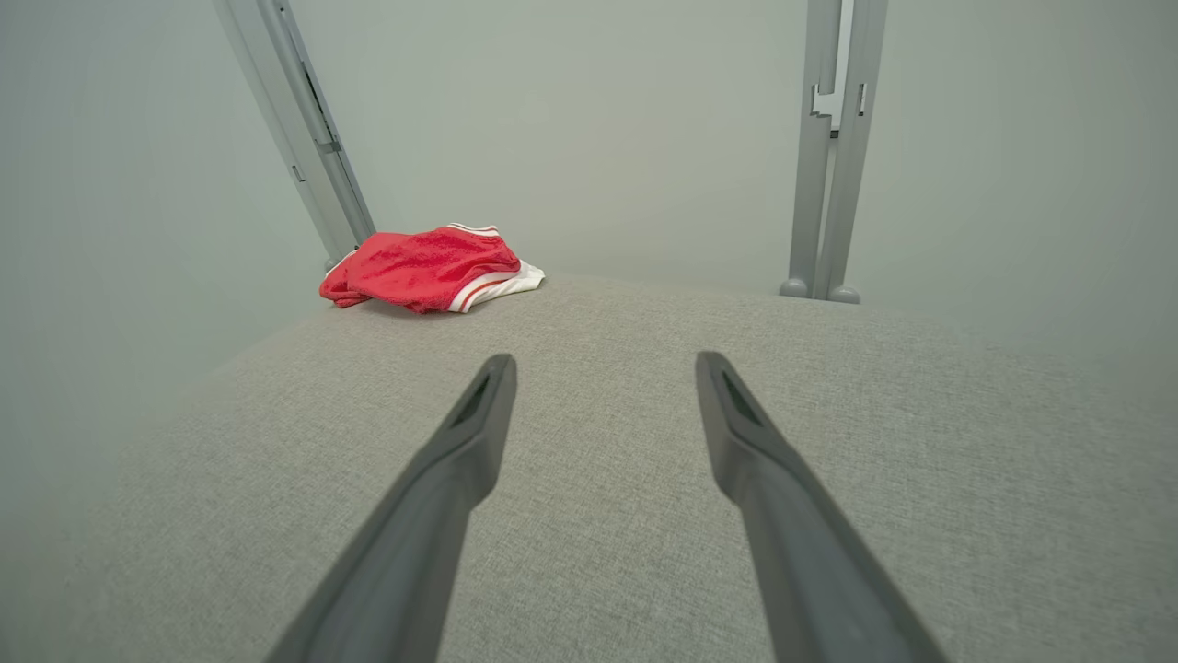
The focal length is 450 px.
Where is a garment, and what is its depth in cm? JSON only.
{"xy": [429, 267], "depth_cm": 49.5}
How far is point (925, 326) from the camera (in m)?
0.339
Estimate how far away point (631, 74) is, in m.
0.650
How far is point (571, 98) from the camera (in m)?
0.716
